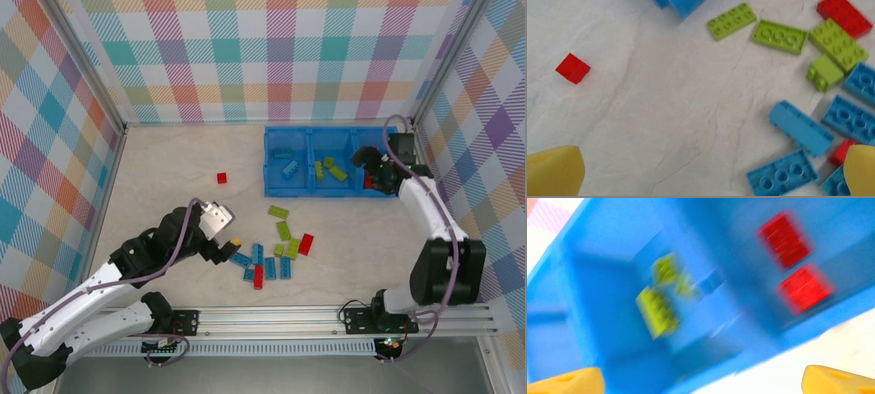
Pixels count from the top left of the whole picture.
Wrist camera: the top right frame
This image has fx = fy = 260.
Operator: 630 mm forward along the gripper axis — would that still leave it short of the lone red brick located at (x=572, y=67)? (yes/no)
Robot: No
Operator: which way to nudge the arm for the lone red brick located at (x=572, y=67), left or right
Robot: Left
